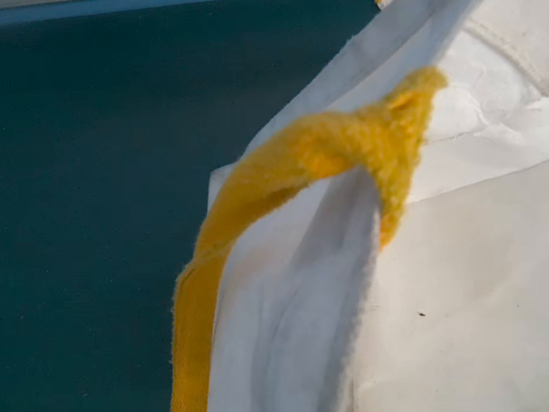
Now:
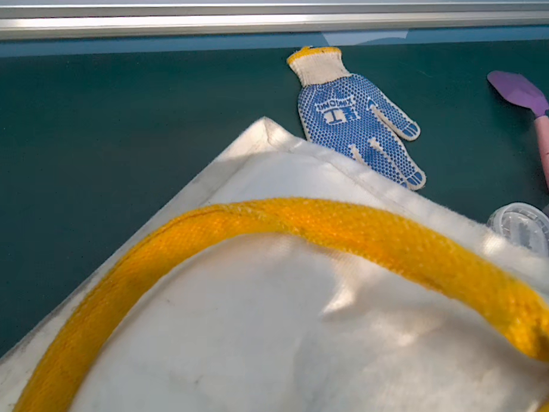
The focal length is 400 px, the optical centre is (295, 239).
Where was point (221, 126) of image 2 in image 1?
[297, 74]
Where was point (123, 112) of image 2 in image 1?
[198, 71]
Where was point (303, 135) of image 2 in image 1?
hidden
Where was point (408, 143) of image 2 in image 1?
hidden
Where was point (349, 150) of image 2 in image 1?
hidden
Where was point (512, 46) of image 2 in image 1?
out of view
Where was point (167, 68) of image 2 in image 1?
[241, 17]
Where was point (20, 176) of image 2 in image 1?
[102, 144]
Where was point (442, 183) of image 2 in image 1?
out of view
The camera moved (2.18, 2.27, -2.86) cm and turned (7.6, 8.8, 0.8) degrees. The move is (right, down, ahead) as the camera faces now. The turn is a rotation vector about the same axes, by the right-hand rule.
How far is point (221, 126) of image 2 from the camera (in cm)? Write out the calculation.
Same point in image 1: (297, 74)
Lens distortion: small, but non-square pixels can throw off triangulation
Estimated depth ≈ 42.5 cm
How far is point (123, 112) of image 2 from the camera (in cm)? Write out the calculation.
Same point in image 1: (198, 71)
Lens distortion: small, but non-square pixels can throw off triangulation
Estimated depth ≈ 40.5 cm
